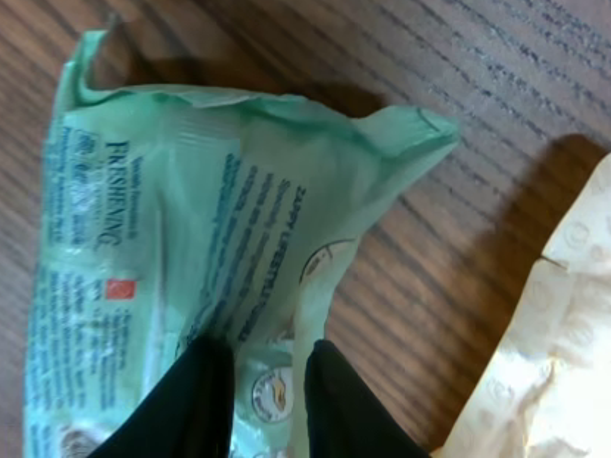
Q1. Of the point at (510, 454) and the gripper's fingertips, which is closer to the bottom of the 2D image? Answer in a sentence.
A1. The point at (510, 454) is closer to the bottom edge than the gripper's fingertips.

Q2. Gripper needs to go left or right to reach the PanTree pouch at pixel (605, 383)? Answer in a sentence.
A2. In the photo, the PanTree pouch at pixel (605, 383) is found to the right of the gripper.

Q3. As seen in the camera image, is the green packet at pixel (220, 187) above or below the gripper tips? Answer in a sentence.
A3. The green packet at pixel (220, 187) appears above the gripper tips in the camera image.

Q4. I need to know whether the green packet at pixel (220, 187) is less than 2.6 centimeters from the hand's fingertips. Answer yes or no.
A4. no

